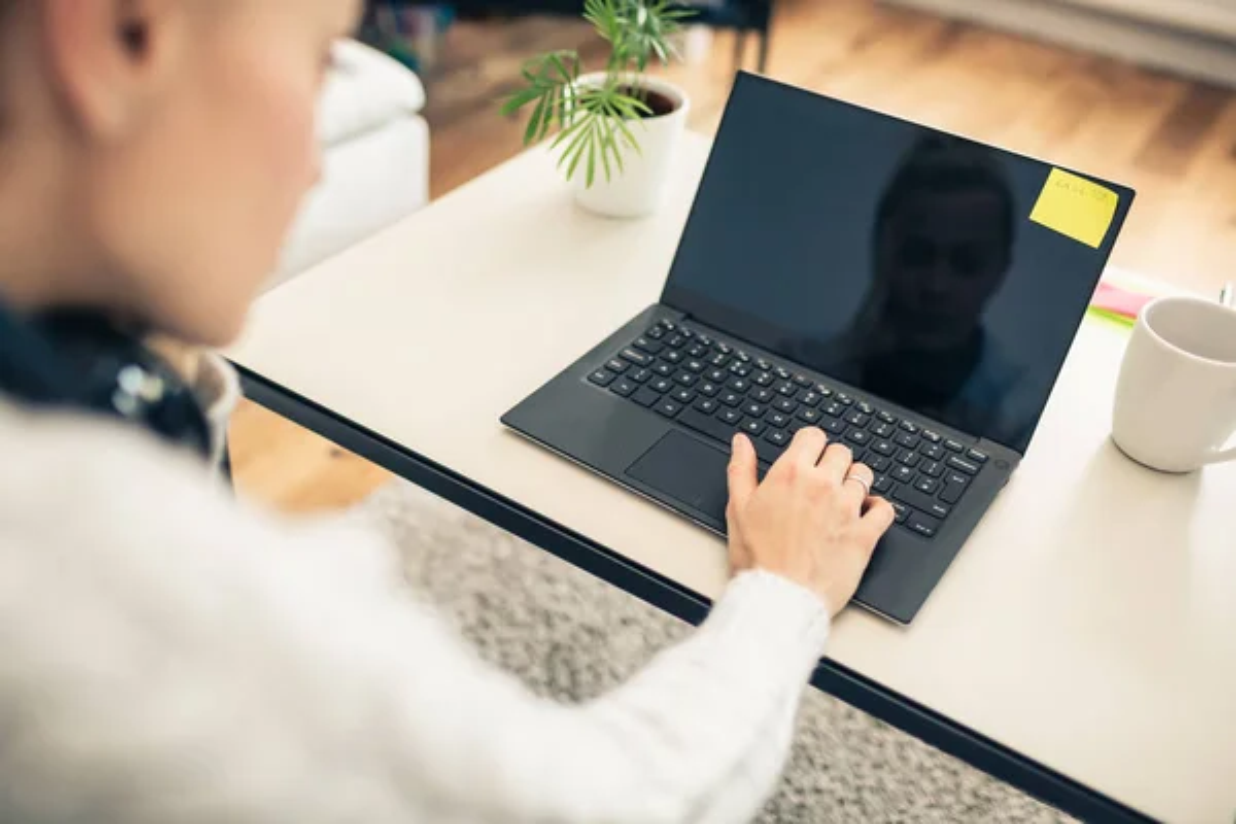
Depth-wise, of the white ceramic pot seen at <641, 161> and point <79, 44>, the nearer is point <79, 44>.
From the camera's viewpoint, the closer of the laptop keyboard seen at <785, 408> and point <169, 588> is point <169, 588>.
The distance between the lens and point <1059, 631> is 43 inches.
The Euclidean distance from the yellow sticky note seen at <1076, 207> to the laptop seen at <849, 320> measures 7 inches.
